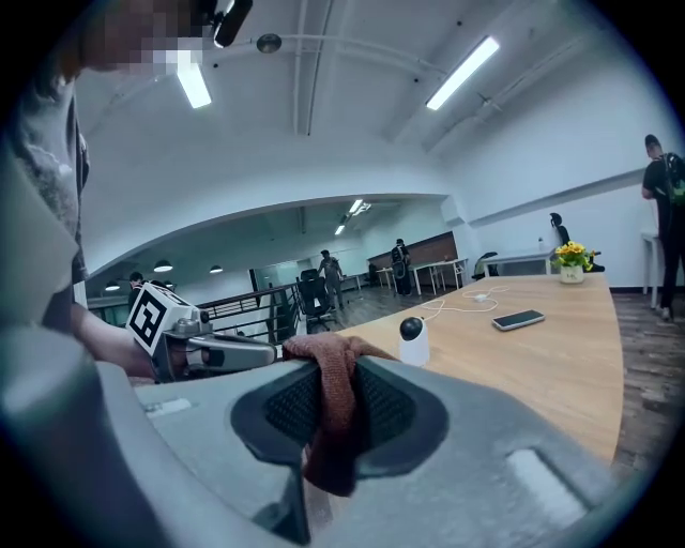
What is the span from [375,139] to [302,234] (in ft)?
11.750

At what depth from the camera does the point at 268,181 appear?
204.0 centimetres

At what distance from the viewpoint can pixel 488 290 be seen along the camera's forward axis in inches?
27.44

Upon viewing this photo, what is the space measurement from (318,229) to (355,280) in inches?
87.07

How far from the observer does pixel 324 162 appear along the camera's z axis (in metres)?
2.247

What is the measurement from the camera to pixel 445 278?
389.5 cm

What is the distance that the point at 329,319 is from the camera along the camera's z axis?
347.1 centimetres

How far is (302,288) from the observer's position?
9.264 feet

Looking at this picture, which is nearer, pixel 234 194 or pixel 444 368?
pixel 444 368

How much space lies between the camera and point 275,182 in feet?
6.778

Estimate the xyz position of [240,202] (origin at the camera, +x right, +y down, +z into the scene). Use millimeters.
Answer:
(-1464, -1025, 1941)

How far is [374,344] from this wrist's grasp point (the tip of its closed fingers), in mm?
461

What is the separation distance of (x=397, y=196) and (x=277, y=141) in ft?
7.389

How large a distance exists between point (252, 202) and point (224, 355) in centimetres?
244.4

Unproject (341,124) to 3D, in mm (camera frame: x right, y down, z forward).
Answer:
(-35, -2584, 2175)

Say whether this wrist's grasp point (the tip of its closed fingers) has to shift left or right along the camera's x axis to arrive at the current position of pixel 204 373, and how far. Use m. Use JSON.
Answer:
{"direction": "left", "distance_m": 0.166}

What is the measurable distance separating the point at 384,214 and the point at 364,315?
3.888m

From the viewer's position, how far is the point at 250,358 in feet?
0.510

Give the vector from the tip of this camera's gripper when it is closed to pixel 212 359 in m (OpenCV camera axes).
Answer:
(-0.135, 0.038, 0.028)

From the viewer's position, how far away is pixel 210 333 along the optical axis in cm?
17.9

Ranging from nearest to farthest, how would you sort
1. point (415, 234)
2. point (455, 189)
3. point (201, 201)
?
point (201, 201), point (455, 189), point (415, 234)

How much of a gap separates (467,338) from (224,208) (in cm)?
277.9

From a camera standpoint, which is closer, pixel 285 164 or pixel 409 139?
pixel 285 164

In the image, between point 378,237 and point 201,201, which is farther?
point 378,237

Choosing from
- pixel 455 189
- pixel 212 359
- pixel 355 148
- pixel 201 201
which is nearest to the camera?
pixel 212 359

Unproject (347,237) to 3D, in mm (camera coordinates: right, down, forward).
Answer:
(116, -1341, 5564)

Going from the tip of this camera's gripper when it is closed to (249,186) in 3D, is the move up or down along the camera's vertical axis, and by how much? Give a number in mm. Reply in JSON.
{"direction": "up", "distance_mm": 1337}
